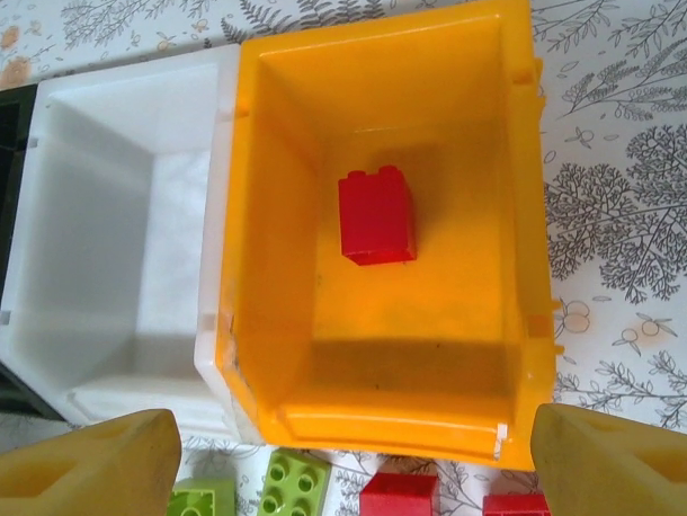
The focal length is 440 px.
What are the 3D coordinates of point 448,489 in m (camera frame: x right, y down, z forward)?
(0.051, 0.111, 0.209)

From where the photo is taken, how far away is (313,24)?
11.06 inches

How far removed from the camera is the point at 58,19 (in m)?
0.359

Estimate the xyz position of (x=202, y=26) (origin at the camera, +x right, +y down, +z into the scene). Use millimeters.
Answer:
(-100, -163, 310)

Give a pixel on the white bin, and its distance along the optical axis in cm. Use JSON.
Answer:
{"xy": [110, 249], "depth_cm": 26.2}

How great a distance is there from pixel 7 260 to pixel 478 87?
24.0 cm

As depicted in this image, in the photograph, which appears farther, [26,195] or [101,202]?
[101,202]

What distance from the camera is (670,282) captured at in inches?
7.70

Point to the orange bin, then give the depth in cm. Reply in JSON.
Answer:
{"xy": [257, 215], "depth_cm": 18.6}

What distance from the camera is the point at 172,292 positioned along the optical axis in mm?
274

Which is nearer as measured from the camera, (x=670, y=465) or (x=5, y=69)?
(x=670, y=465)

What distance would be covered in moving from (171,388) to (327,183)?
0.136m

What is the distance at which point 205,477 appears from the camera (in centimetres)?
24.8

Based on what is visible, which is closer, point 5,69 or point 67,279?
point 67,279

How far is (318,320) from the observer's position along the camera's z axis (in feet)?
0.783

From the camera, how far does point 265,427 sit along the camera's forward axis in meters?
0.194

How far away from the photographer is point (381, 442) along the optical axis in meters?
0.188

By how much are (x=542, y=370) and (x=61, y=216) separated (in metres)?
0.238

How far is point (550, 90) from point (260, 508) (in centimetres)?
26.2
